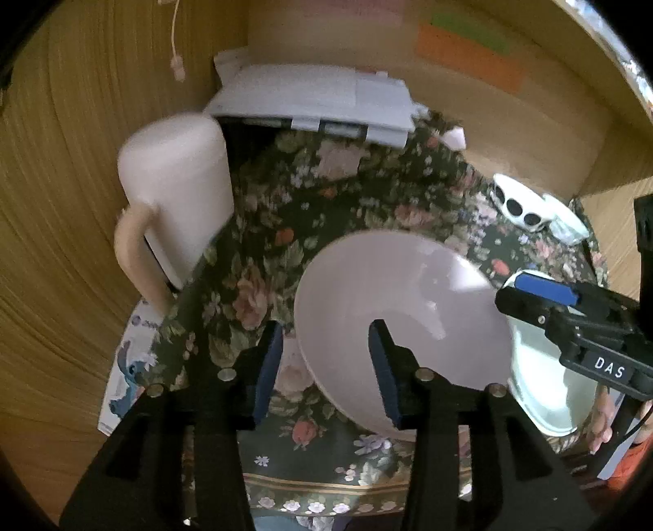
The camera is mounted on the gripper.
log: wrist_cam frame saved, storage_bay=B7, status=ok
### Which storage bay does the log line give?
The storage bay in the log line is B7.

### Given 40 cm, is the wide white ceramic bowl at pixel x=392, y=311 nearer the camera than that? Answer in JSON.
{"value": true}

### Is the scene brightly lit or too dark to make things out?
Bright enough to see clearly

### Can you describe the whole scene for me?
A large pale bowl sits on a dark floral cloth inside a wooden enclosure, with a white mug with a tan handle to the left and more dishes to the right. Black gripper jaws reach in from the bottom. At the right edge, a hand is near another black gripper marked DAS.

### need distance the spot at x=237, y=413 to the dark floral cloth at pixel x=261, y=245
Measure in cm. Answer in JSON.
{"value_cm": 20.2}

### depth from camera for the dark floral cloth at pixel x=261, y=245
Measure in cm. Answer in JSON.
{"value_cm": 24.9}

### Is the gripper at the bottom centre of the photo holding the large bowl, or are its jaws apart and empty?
Jaws apart and empty

